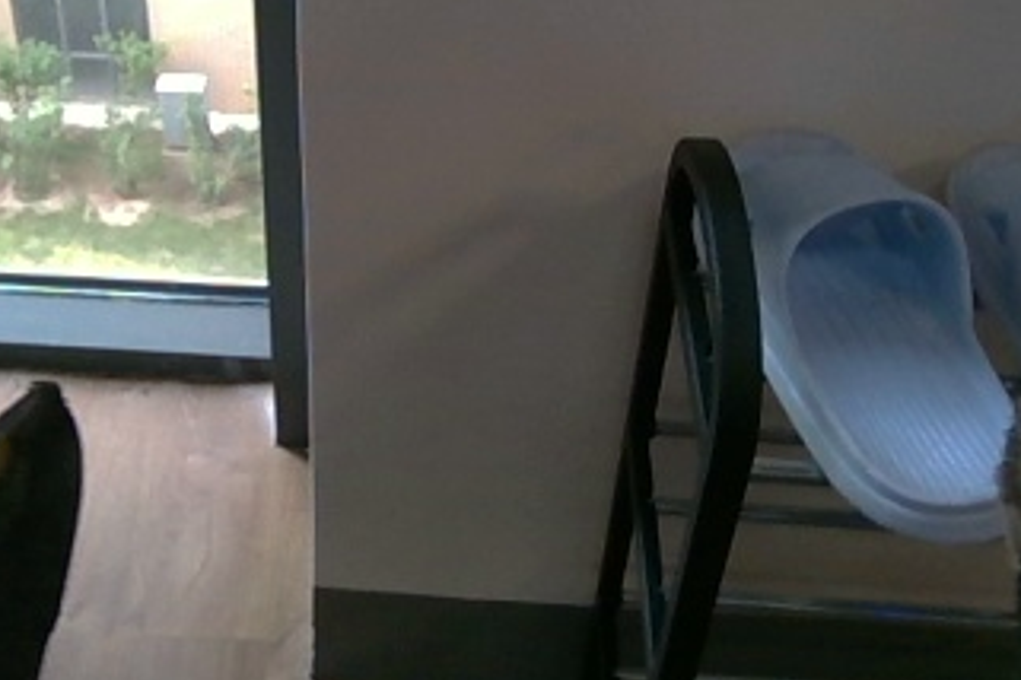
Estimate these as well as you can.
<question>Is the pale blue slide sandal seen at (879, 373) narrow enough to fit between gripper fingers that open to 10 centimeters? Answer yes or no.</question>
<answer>yes</answer>
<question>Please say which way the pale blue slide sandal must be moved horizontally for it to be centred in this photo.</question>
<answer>left</answer>
